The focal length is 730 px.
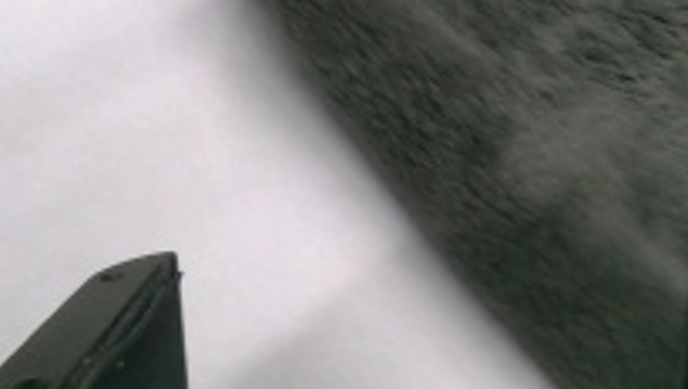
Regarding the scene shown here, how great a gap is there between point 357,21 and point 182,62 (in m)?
0.04

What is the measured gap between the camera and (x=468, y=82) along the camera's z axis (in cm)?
15.9

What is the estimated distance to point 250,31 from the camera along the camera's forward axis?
184 mm

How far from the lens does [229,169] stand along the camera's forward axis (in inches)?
6.35

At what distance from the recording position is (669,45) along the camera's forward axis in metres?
0.18

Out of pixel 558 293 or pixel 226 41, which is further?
pixel 226 41

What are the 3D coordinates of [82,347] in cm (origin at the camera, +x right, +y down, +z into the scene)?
(-2.6, 1.5, 7.1)

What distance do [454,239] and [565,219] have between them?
0.02m

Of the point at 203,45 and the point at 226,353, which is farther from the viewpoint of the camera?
the point at 203,45

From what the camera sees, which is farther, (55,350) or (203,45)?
(203,45)

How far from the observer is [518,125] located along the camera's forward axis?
15.6 centimetres

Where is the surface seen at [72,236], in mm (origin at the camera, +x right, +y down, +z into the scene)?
(-54, 9, 147)

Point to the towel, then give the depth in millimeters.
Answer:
(652, 105), 170 millimeters

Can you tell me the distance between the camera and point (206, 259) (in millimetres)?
149

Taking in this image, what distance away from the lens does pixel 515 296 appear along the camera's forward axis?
14.9 centimetres

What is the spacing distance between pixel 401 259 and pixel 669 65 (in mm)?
83

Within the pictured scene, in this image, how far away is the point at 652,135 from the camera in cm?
16.5

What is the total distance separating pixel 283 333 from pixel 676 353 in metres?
0.07
